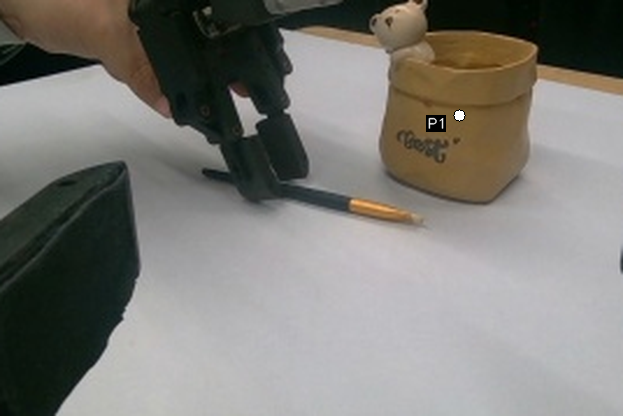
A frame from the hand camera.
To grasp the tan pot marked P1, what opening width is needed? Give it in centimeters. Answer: 7.4 cm
